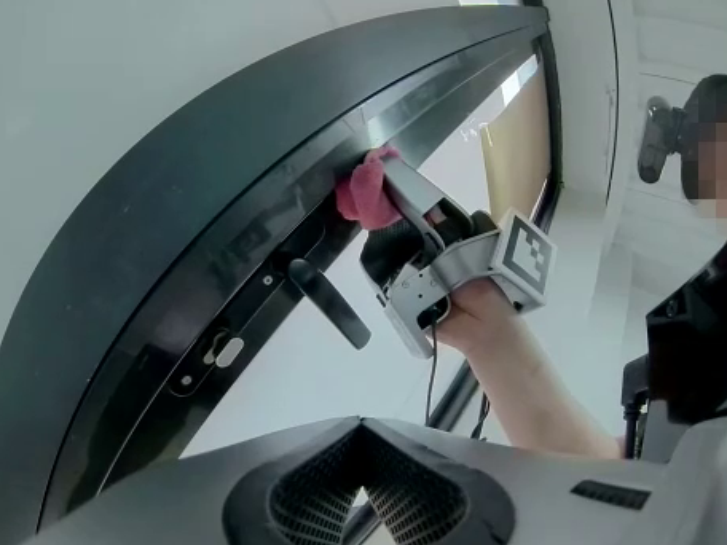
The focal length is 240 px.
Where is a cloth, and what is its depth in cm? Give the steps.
Location: (369, 188)
Endpoints: (365, 156), (369, 231)
Span in the image = sqrt((369 - 365)^2 + (231 - 156)^2) = 75 px
True span ≈ 7.0 cm
Depth = focal length * true span / span in the image = 240 * 7.0 / 75 = 22.4 cm
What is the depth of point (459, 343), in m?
0.200
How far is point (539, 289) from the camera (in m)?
0.172
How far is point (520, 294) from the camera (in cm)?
17.6
